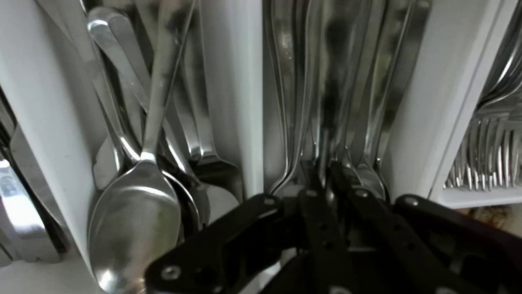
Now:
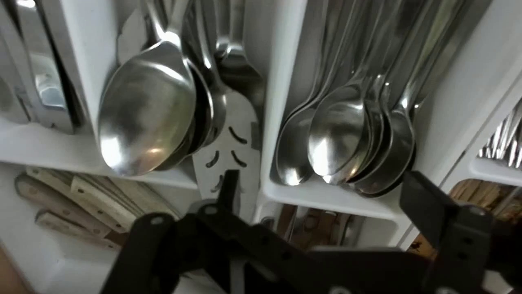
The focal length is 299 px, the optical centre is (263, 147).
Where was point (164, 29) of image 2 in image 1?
[139, 152]
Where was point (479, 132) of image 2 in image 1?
[437, 173]
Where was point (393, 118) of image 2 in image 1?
[361, 174]
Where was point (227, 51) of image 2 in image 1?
[201, 155]
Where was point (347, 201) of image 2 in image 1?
hidden
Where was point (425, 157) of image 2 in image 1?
hidden
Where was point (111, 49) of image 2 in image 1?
[88, 180]
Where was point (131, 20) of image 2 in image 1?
[104, 149]
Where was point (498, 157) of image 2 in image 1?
[459, 184]
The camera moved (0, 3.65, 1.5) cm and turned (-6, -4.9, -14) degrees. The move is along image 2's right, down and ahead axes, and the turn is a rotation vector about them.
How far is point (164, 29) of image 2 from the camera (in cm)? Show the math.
In image 1: (139, 152)
Lens distortion: small
With the camera's turn undone = (139, 152) rotated by (6, 4.9, 14) degrees = (173, 95)
Disparity in y = 95 - 29 = 66 px
Pixels from centre = 95 - 147 = -52 px
Depth = (focal length * move down - pixels from centre * move ahead) / disparity = (299 * 3.65 - (-52) * 1.5) / 66 = (1091.35 - (-78)) / 66 = 1169.35 / 66 = 17.7 cm
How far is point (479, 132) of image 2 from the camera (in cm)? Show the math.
In image 1: (437, 173)
Lens distortion: small
With the camera's turn undone = (437, 173) rotated by (6, 4.9, 14) degrees = (462, 189)
Disparity in y = 189 - 132 = 57 px
Pixels from centre = 189 - 147 = 42 px
Depth = (focal length * move down - pixels from centre * move ahead) / disparity = (299 * 3.65 - 42 * 1.5) / 57 = (1091.35 - 63) / 57 = 1028.35 / 57 = 18.0 cm
